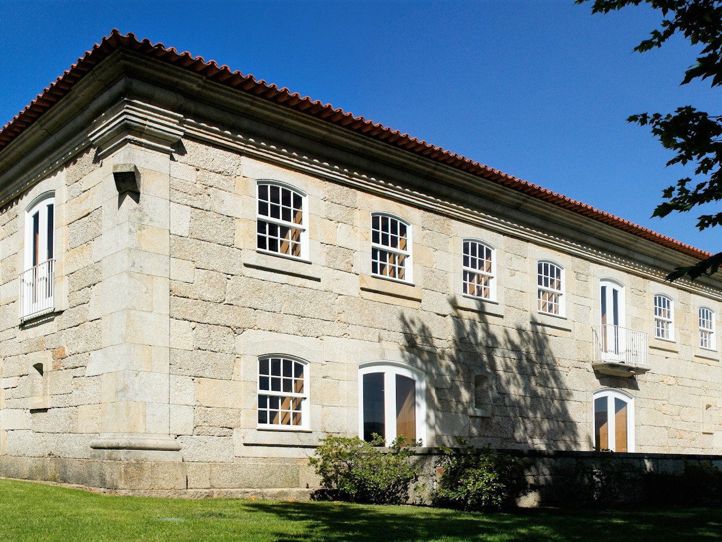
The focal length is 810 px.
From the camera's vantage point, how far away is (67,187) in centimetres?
1255

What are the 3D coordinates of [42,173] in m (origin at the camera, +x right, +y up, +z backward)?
(-5.30, 1.63, -13.28)

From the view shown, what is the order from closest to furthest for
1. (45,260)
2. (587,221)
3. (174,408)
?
1. (174,408)
2. (45,260)
3. (587,221)

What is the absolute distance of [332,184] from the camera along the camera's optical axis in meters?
13.7

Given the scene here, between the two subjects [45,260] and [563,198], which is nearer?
[45,260]

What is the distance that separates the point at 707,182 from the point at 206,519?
6126 mm

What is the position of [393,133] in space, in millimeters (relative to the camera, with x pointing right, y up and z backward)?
(557, 2355, -13953)

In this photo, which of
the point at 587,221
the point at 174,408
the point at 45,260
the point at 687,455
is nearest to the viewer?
the point at 174,408

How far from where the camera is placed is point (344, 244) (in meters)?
13.7

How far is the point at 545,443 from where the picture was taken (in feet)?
55.5

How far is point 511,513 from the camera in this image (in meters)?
11.3

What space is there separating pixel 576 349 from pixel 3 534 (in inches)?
536

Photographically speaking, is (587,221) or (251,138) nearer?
(251,138)

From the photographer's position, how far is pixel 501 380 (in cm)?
1612

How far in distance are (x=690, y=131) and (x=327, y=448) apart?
682cm

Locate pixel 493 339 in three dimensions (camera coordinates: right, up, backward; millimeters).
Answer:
(2603, -1346, -16132)

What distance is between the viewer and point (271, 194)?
42.3 ft

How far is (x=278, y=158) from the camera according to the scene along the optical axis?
1287 centimetres

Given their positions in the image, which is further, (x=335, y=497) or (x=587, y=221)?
(x=587, y=221)

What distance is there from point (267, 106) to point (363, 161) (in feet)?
7.72

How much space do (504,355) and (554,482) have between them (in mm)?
3468

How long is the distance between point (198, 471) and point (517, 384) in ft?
25.3

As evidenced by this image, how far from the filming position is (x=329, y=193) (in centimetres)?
1361
